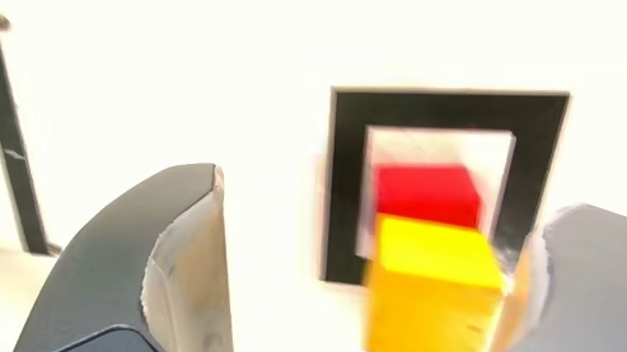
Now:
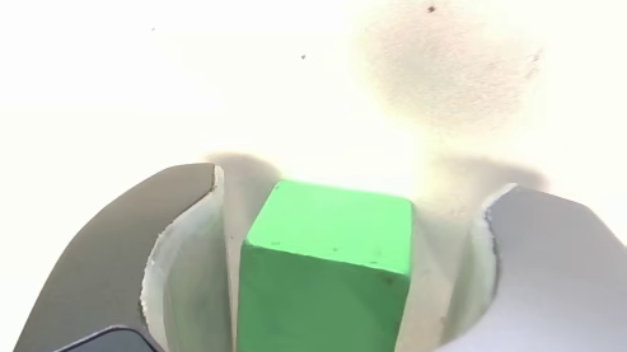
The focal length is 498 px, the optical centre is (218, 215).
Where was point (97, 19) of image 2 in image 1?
out of view
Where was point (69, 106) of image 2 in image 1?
out of view
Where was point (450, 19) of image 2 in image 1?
out of view
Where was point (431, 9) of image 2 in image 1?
out of view
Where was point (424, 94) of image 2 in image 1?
out of view
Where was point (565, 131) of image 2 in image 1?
out of view
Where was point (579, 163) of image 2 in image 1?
out of view
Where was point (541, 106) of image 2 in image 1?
out of view
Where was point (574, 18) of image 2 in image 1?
out of view
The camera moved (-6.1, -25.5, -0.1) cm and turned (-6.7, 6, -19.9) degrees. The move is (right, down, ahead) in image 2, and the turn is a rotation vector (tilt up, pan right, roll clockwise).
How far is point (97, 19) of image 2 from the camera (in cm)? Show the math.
In image 1: out of view, so can't triangulate
Depth by eye ~ 15.3 cm
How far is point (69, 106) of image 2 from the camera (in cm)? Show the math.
In image 1: out of view, so can't triangulate
Depth by eye ~ 17.1 cm
